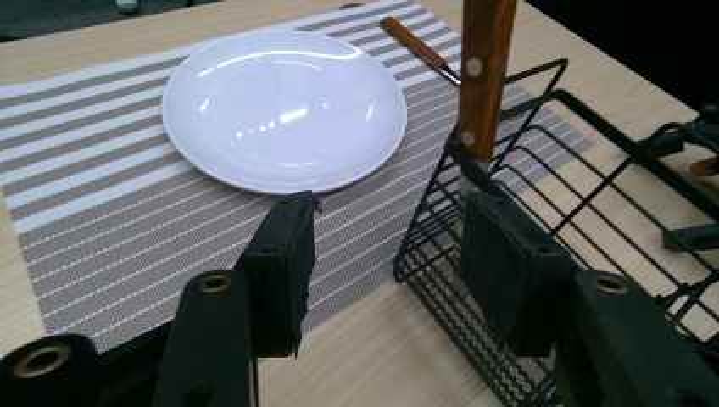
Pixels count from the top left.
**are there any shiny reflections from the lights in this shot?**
yes, there are bright glare spots on the plate's glossy surface.

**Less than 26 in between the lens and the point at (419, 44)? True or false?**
true

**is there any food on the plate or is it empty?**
the plate is empty.

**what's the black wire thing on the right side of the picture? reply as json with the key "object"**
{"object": "wire rack"}

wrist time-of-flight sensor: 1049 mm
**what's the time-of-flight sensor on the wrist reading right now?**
the wrist time-of-flight sensor reads 1049 mm.

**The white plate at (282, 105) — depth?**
12.7 in

